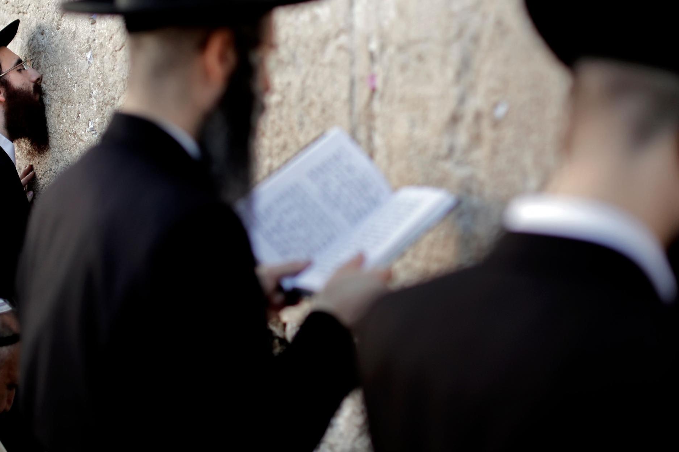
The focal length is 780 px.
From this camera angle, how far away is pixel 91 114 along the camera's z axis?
3.03m

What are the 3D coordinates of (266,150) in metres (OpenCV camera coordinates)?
(-0.20, -0.21, 2.16)

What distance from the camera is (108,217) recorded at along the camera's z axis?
1241 millimetres

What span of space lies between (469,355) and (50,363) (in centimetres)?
76

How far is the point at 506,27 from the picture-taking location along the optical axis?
5.20 feet

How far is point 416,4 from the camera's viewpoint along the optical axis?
1.73 m

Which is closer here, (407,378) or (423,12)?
(407,378)

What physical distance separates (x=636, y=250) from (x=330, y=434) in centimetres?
133

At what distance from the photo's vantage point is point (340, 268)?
1335 millimetres

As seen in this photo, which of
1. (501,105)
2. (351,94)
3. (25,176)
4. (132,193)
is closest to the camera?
(132,193)

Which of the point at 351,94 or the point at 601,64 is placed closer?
the point at 601,64

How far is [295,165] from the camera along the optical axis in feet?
4.64

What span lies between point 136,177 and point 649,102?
0.77 m

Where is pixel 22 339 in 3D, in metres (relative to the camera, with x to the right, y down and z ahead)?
(-0.59, 0.21, 1.43)

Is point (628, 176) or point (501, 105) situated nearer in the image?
point (628, 176)

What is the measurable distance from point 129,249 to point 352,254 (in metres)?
0.38

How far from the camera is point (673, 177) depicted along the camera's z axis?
941mm

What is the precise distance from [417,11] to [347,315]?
0.77m

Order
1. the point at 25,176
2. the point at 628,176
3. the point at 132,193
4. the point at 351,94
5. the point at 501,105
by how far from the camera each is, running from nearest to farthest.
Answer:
1. the point at 628,176
2. the point at 132,193
3. the point at 501,105
4. the point at 351,94
5. the point at 25,176

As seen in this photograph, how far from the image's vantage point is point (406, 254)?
6.09 feet

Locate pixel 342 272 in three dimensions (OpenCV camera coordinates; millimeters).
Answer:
(5, 79, 1328)

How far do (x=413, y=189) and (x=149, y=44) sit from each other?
548 millimetres

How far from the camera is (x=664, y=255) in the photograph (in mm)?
962
